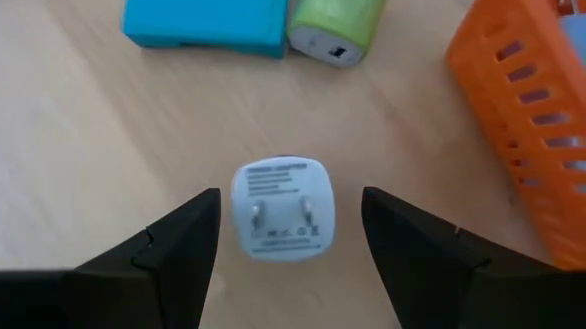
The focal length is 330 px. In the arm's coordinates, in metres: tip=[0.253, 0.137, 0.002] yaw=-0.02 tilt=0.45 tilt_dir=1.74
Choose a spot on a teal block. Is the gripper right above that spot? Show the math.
Teal block: at (208, 9)
Going straight down, the gripper lands at: (296, 202)
Gap right in the image ≈ -0.031 m
Gap up in the image ≈ 0.070 m
Image right, in the arm's axes = (cos(yaw), sin(yaw)) = (cos(-0.02), sin(-0.02)) = (1.000, -0.020)
Image up, in the arm's axes = (-sin(yaw), cos(yaw)) = (0.020, 1.000)
Move = gap right * image right + gap up * image up = -0.031 * (1.000, -0.020) + 0.070 * (0.020, 1.000) = (-0.030, 0.071) m
New position = tip + move = (0.253, 0.137) + (-0.030, 0.071) = (0.223, 0.208) m
Distance to move = sqrt((-0.030)^2 + 0.071^2) = 0.077 m
Lined up (within 0.02 m)? 0.077 >= 0.02, so no
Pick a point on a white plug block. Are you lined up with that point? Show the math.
White plug block: at (282, 209)
Going straight down, the gripper lands at: (296, 202)
Gap right in the image ≈ -0.004 m
Gap up in the image ≈ -0.001 m
Image right, in the arm's axes = (cos(yaw), sin(yaw)) = (cos(-0.02), sin(-0.02)) = (1.000, -0.020)
Image up, in the arm's axes = (-sin(yaw), cos(yaw)) = (0.020, 1.000)
Move = gap right * image right + gap up * image up = -0.004 * (1.000, -0.020) + (-0.001) * (0.020, 1.000) = (-0.004, -0.001) m
New position = tip + move = (0.253, 0.137) + (-0.004, -0.001) = (0.249, 0.136) m
Distance to move = sqrt((-0.004)^2 + (-0.001)^2) = 0.004 m
Lined up (within 0.02 m)? 0.004 < 0.02, so yes
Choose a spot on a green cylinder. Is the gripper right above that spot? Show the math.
Green cylinder: at (340, 14)
Going straight down, the gripper lands at: (296, 202)
Gap right in the image ≈ 0.015 m
Gap up in the image ≈ 0.060 m
Image right, in the arm's axes = (cos(yaw), sin(yaw)) = (cos(-0.02), sin(-0.02)) = (1.000, -0.020)
Image up, in the arm's axes = (-sin(yaw), cos(yaw)) = (0.020, 1.000)
Move = gap right * image right + gap up * image up = 0.015 * (1.000, -0.020) + 0.060 * (0.020, 1.000) = (0.016, 0.060) m
New position = tip + move = (0.253, 0.137) + (0.016, 0.060) = (0.269, 0.197) m
Distance to move = sqrt(0.016^2 + 0.060^2) = 0.062 m
Lined up (within 0.02 m)? 0.062 >= 0.02, so no
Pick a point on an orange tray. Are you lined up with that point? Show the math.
Orange tray: at (537, 99)
Going straight down, the gripper lands at: (296, 202)
Gap right in the image ≈ 0.066 m
Gap up in the image ≈ 0.029 m
Image right, in the arm's axes = (cos(yaw), sin(yaw)) = (cos(-0.02), sin(-0.02)) = (1.000, -0.020)
Image up, in the arm's axes = (-sin(yaw), cos(yaw)) = (0.020, 1.000)
Move = gap right * image right + gap up * image up = 0.066 * (1.000, -0.020) + 0.029 * (0.020, 1.000) = (0.067, 0.028) m
New position = tip + move = (0.253, 0.137) + (0.067, 0.028) = (0.320, 0.165) m
Distance to move = sqrt(0.067^2 + 0.028^2) = 0.073 m
Lined up (within 0.02 m)? 0.073 >= 0.02, so no
